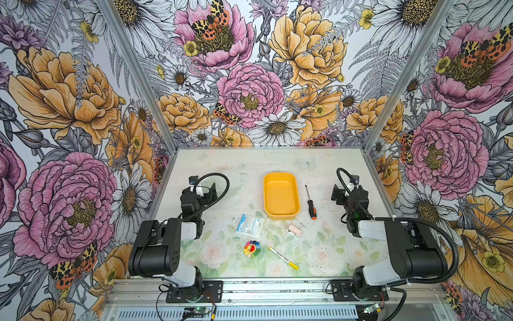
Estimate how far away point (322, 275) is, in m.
0.80
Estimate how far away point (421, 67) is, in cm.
85.8
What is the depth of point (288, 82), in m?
0.97
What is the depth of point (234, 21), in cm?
78.2
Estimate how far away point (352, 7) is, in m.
0.76
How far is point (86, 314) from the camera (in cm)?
65.4
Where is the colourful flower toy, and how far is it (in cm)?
(251, 248), 84.3 cm
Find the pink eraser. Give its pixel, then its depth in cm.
(295, 231), 87.8 cm
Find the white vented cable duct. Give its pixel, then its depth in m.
(348, 313), 0.717 m
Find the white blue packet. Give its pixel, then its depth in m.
(249, 225), 0.914 m
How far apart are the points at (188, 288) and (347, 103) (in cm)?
107.0
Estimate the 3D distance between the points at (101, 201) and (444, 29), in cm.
139.0
